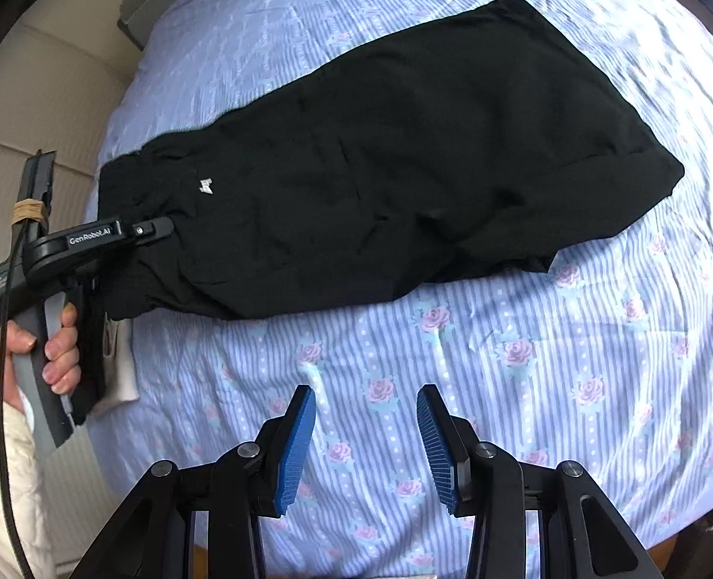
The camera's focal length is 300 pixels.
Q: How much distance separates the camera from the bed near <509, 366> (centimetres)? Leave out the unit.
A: 19
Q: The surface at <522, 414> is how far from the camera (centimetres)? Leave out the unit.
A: 18
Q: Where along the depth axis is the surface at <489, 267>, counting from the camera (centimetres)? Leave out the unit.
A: 19
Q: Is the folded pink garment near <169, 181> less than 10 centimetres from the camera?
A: Folded pink garment not visible
